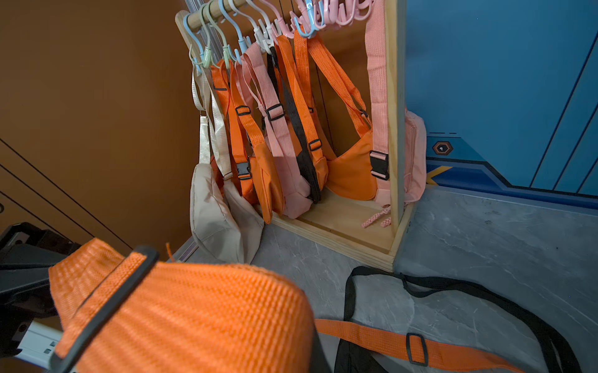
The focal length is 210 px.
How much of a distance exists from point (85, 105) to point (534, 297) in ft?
3.558

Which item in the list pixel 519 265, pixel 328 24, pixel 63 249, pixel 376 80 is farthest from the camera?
pixel 519 265

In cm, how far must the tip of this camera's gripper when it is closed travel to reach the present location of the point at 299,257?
51.7

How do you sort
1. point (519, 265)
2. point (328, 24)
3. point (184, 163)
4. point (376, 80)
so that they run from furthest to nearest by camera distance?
point (184, 163)
point (519, 265)
point (376, 80)
point (328, 24)

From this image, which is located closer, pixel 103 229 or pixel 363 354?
pixel 363 354

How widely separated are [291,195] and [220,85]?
1.106 ft

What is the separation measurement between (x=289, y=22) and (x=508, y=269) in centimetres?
64.3

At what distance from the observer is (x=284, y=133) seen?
52.7 centimetres

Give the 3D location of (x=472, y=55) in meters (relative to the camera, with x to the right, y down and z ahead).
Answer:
(0.374, -0.245, 0.432)

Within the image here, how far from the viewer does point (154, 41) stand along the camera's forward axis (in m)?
0.660

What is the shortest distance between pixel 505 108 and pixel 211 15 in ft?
2.221

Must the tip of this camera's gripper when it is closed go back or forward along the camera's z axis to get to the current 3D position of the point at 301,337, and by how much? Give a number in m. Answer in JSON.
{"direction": "back", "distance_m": 0.029}

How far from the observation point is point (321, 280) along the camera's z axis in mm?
523

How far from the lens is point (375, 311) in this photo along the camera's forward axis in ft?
1.450

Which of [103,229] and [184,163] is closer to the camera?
[103,229]

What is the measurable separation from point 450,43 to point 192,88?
0.628 m

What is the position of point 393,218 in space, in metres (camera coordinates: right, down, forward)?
(0.242, 0.080, 0.501)

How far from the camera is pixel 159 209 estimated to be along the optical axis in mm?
747

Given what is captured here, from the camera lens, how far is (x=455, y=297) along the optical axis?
0.417 metres

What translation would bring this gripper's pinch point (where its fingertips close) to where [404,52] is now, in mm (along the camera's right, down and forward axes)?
(171, -236, 226)

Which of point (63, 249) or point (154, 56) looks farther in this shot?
point (154, 56)

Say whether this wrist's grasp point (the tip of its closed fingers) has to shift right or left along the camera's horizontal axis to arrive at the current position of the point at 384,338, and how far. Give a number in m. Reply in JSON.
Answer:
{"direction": "right", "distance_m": 0.175}

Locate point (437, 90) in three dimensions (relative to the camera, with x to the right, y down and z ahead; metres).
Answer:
(0.349, -0.206, 0.503)

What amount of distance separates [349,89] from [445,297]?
440 millimetres

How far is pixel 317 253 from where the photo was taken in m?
0.582

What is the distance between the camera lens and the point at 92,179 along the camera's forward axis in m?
0.595

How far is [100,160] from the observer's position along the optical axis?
602 mm
